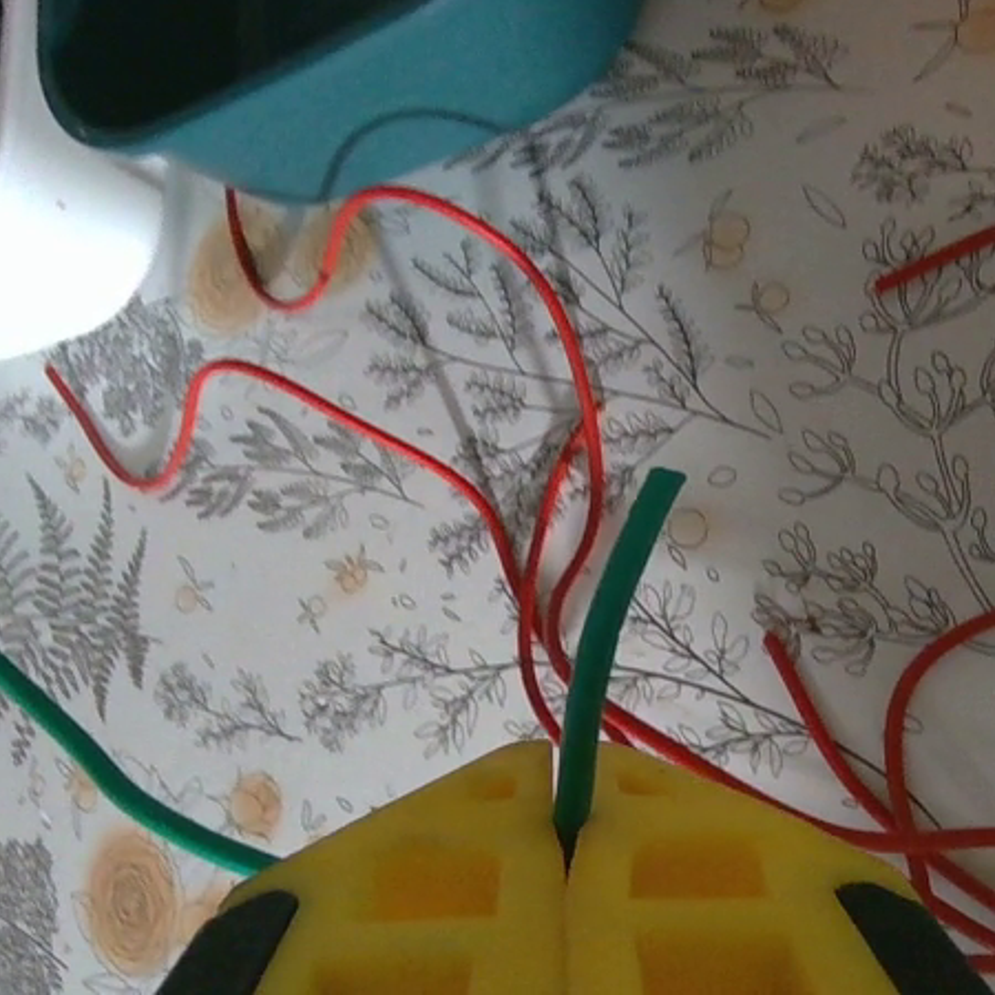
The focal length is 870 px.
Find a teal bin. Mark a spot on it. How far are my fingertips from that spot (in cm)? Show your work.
Where the fingertips would meet: at (565, 792), depth ≈ 9.3 cm
Teal bin: at (306, 67), depth ≈ 17.7 cm
Ahead = object depth - fingertip depth = 17.7 - 9.3 = 8.4 cm
Right of the fingertips ≈ -5.2 cm
Down from the fingertips ≈ -11.7 cm
Straight-line distance = sqrt(ahead^2 + right^2 + down^2) = sqrt(8.4^2 + (-5.2)^2 + (-11.7)^2) = 15.3 cm
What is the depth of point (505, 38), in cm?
18.3
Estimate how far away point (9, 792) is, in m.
0.286
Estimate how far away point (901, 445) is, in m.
0.176
